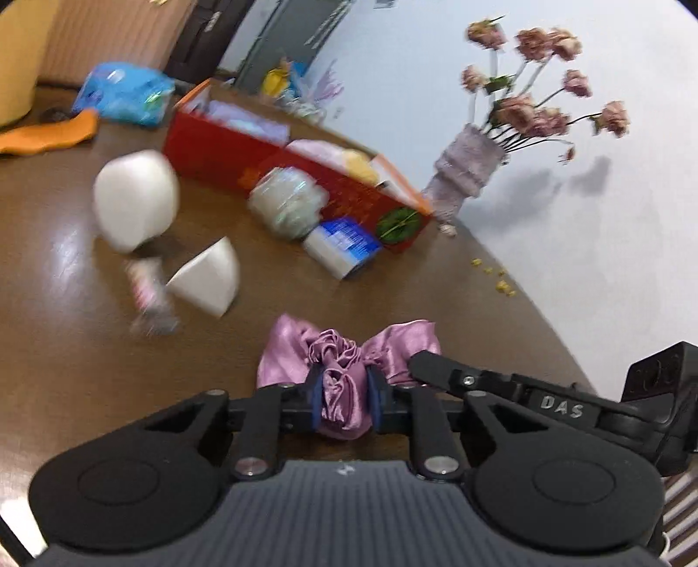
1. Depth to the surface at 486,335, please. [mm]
394
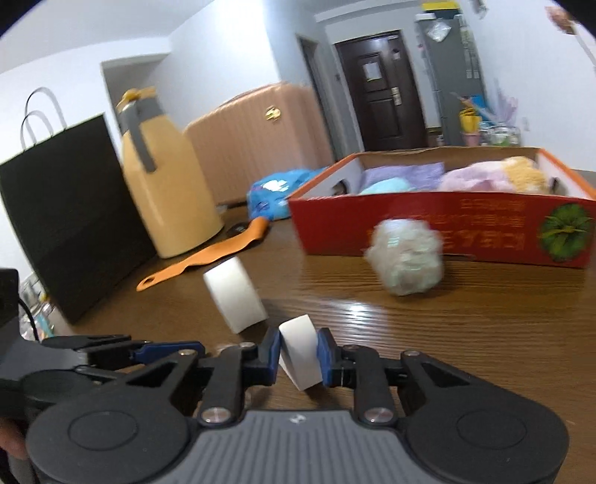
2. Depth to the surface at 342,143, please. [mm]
3668
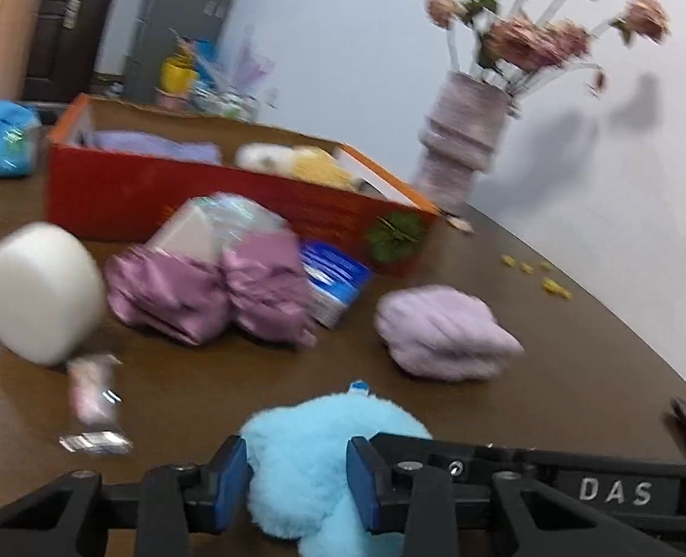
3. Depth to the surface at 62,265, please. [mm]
165
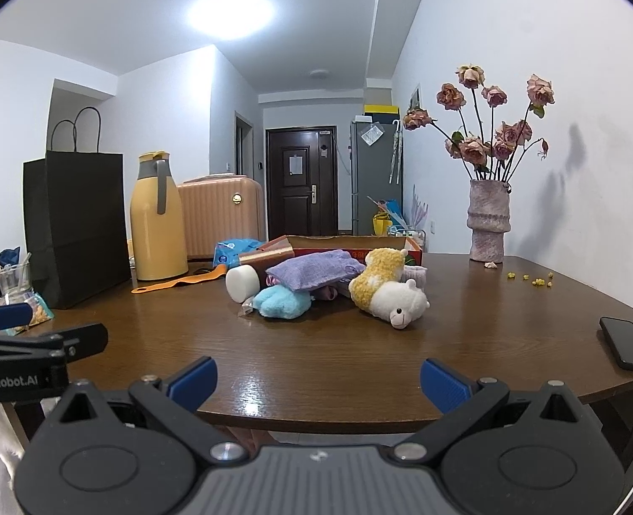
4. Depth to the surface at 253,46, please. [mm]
2893
